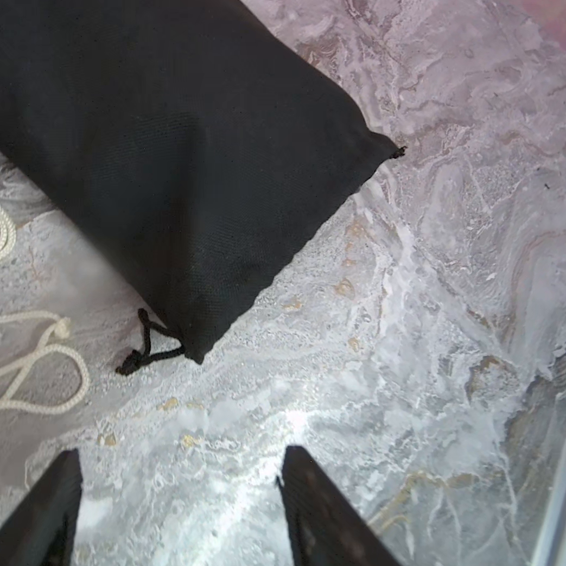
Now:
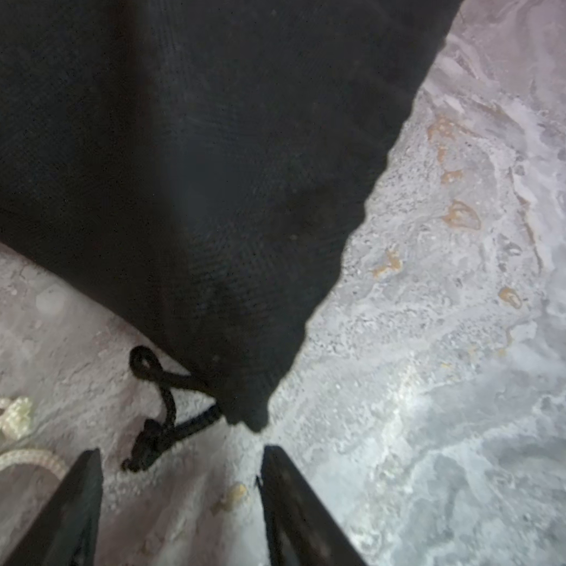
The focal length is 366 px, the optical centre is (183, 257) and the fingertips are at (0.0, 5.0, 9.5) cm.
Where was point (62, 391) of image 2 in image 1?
[87, 320]
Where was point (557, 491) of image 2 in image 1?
[337, 449]
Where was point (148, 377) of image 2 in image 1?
[149, 324]
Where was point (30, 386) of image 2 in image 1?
[69, 311]
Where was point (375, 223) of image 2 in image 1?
[294, 277]
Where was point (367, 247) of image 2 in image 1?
[285, 290]
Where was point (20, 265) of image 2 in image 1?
[76, 237]
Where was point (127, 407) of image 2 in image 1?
[123, 340]
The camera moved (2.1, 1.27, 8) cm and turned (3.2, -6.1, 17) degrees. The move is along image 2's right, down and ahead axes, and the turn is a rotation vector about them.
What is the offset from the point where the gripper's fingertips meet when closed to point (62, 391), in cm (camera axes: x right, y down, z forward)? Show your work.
Match in image 1: (87, 320)
Lens distortion: small
Corrected for the turn = (87, 320) rotated by (-3.2, 6.1, -17) degrees = (151, 359)
Parallax in x = 151 − 62 = 89 px
Pixels from centre = 151 − 183 = -32 px
Depth = (focal length × move right − pixels from centre × move ahead) / parallax = (366 × 2.1 − (-32) × 8) / 89 = (768.6 − (-256)) / 89 = 1024.6 / 89 = 11.5 cm
Right of the camera ≈ -3.8 cm
Down from the camera ≈ 3.9 cm
Offset = (right, down, depth) − fingertips = (-3.8, 3.9, 11.5) − (0.0, 5.0, 9.5) = (-3.8, -1.1, 2.0) cm
Between the fingers? no
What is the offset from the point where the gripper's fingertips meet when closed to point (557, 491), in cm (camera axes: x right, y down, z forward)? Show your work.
Match in image 1: (337, 449)
Lens distortion: small, but non-square pixels can throw off triangulation
Estimated depth ≈ 11.6 cm
Right of the camera ≈ 11.9 cm
Down from the camera ≈ 7.0 cm
Offset = (right, down, depth) − fingertips = (11.9, 7.0, 11.6) − (0.0, 5.0, 9.5) = (11.9, 2.0, 2.1) cm
Between the fingers? no
